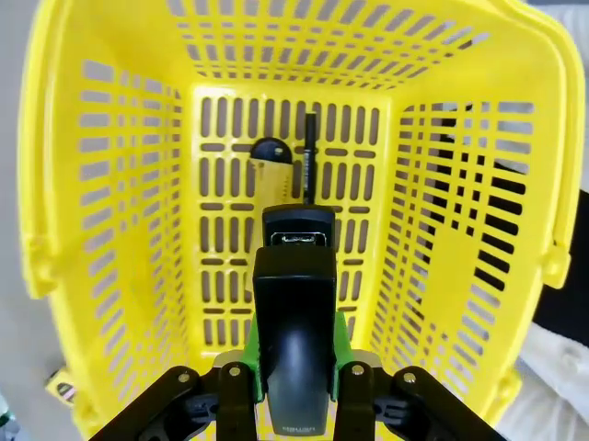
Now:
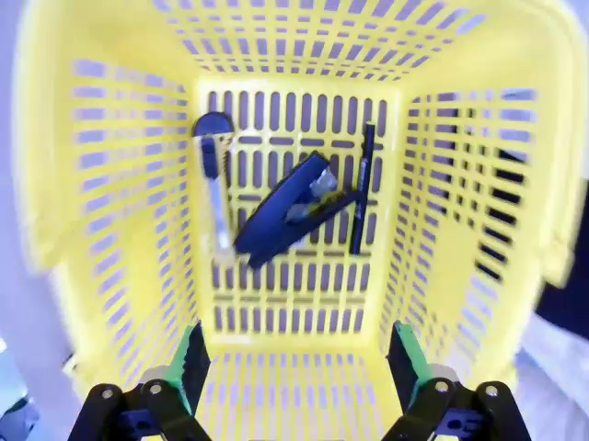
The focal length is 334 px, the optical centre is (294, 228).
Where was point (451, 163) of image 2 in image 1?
[447, 172]
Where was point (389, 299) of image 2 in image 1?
[382, 306]
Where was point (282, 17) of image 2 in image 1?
[295, 28]
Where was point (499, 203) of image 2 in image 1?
[500, 212]
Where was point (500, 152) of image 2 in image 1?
[498, 162]
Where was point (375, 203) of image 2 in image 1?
[368, 210]
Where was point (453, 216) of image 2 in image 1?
[451, 224]
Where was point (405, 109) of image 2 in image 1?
[397, 118]
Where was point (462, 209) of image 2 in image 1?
[460, 217]
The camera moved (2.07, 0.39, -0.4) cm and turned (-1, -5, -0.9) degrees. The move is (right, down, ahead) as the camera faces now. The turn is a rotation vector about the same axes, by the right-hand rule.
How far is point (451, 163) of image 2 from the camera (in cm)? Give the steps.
Same point in image 1: (447, 172)
Lens distortion: too large to triangulate
Depth ≈ 21.7 cm
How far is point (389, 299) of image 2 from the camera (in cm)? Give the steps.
Same point in image 1: (382, 306)
Lens distortion: small
With the camera's turn undone = (382, 306) rotated by (1, 5, 0.9) degrees = (412, 304)
Parallax in x = 412 - 389 = 23 px
Pixels from centre = 412 - 294 = 118 px
Depth = (focal length * move right - pixels from centre * move ahead) / parallax = (334 * 2.07 - 118 * (-0.4)) / 23 = (691.38 - (-47.2)) / 23 = 738.58 / 23 = 32.1 cm
